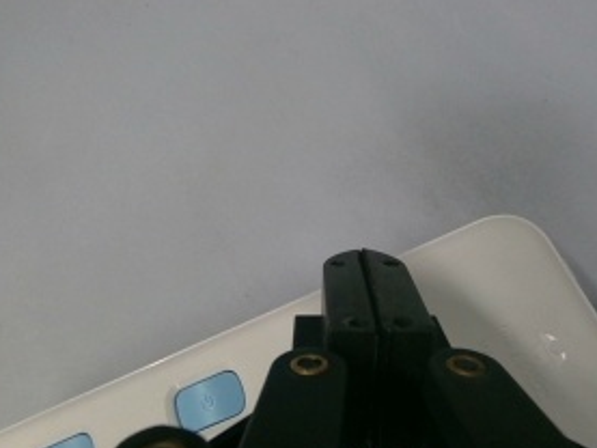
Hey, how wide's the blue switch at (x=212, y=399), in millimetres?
10 millimetres
